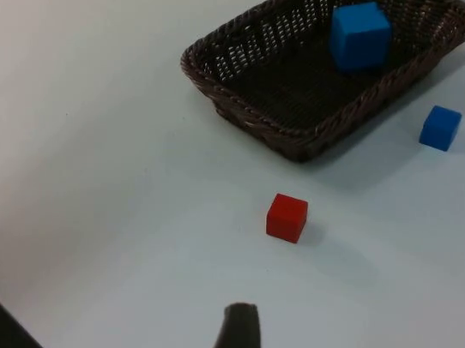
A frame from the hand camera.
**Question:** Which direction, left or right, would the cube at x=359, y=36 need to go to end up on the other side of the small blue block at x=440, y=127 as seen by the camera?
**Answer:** Right.

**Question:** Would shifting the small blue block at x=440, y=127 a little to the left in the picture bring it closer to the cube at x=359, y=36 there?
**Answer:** Yes.

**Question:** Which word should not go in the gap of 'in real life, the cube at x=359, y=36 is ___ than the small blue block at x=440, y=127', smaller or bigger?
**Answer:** Smaller.

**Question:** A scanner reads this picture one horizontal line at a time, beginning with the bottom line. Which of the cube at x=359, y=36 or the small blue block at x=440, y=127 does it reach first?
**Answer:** The small blue block.

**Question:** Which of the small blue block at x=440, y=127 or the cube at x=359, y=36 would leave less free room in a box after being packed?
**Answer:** The cube.

